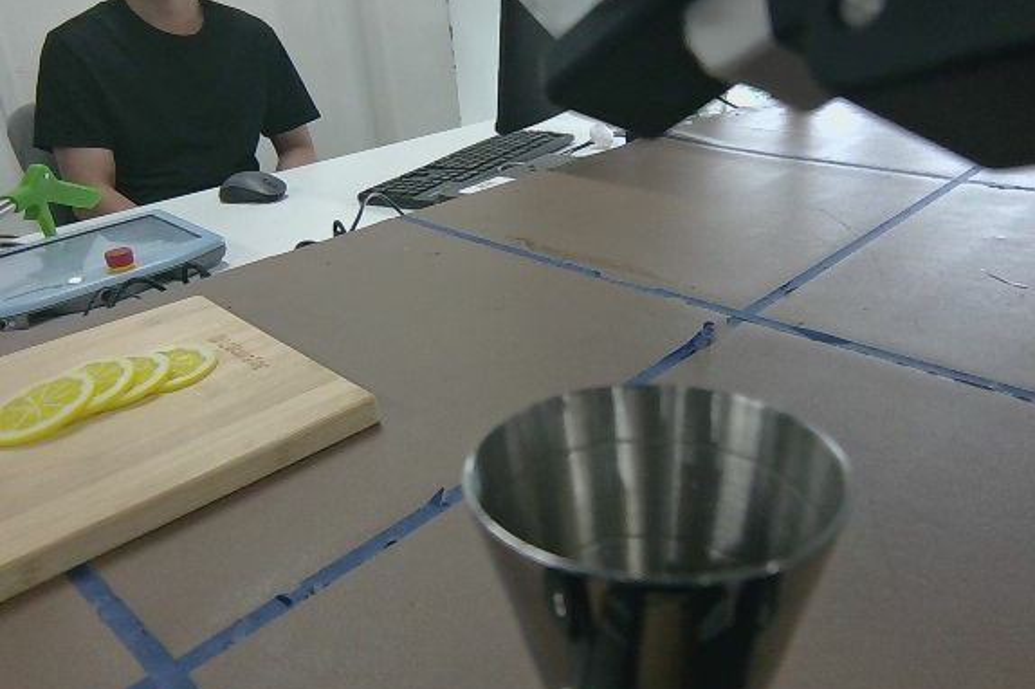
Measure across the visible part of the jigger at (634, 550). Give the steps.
True size ≈ 5.4 cm
Opposite edges: (489, 550), (828, 550)
Size in the image = 828 - 489 = 339 px
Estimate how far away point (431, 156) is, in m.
1.50
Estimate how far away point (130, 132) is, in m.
1.58
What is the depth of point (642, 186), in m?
0.90
